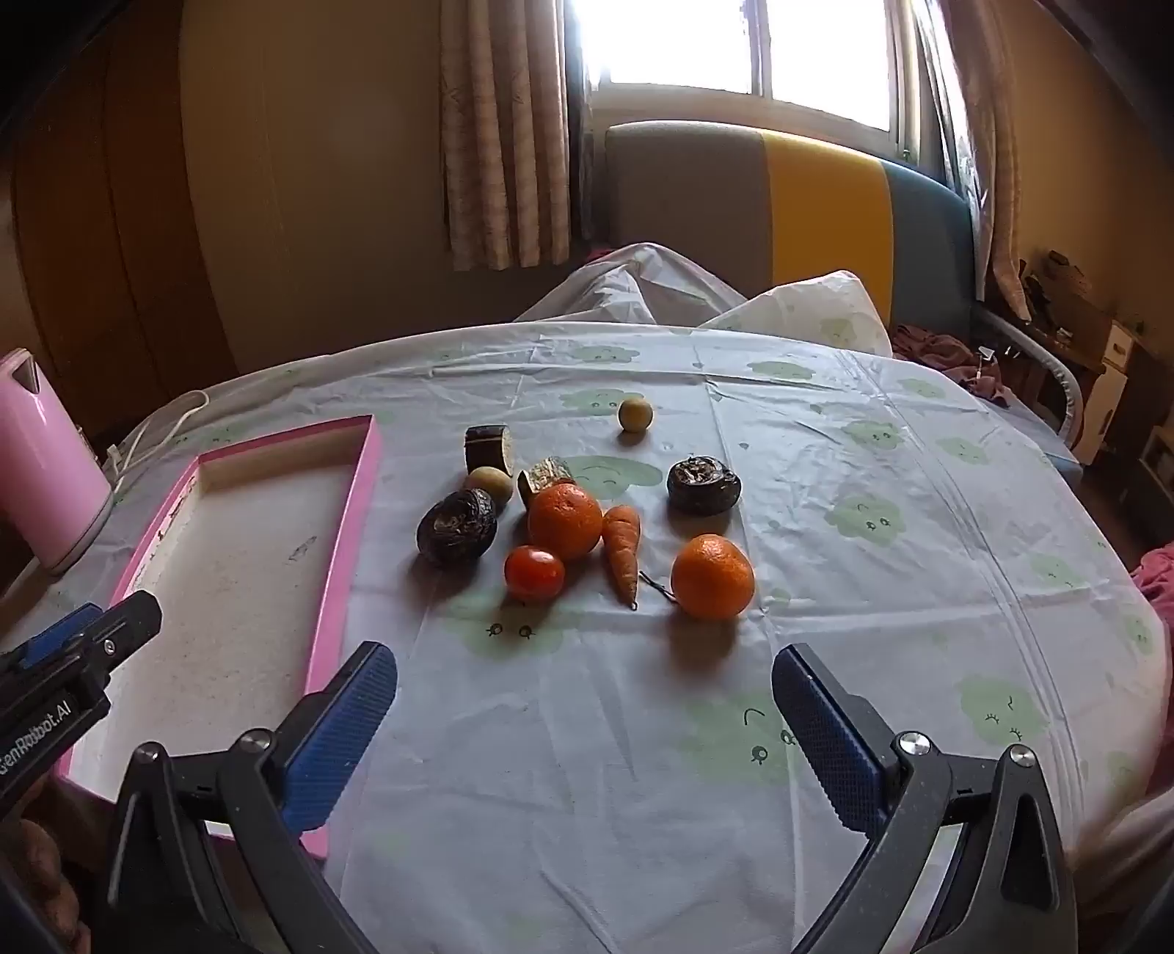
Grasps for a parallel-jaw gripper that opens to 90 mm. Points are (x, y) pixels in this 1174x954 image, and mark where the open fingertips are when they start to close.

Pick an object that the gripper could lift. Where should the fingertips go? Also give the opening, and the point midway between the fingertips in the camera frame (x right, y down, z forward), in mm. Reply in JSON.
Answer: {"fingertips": [[607, 418], [662, 422]], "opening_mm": 41, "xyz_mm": [38, -68, 329]}

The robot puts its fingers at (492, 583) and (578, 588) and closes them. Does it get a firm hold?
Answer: Yes

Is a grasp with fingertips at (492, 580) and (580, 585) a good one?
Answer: Yes

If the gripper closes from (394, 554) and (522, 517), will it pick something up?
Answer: Yes

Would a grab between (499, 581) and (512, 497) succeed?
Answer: No

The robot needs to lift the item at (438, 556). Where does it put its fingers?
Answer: [[401, 556], [517, 520]]

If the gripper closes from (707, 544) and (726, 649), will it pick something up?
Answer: Yes

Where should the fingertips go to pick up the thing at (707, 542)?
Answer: [[649, 575], [770, 609]]

